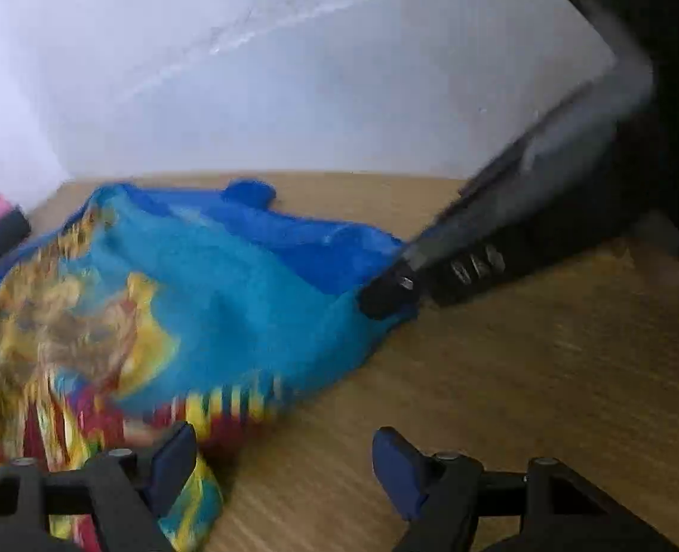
the surface at (274, 503) depth - 17.1 cm
3D distance between the surface at (631, 440) and the surface at (325, 476) - 13.2 cm
the surface at (590, 444) depth estimate - 15.0 cm
lens-to-surface at (631, 440) distance - 14.4 cm
nearest to cam (the surface at (3, 428)|the surface at (325, 476)) - The surface at (325, 476)
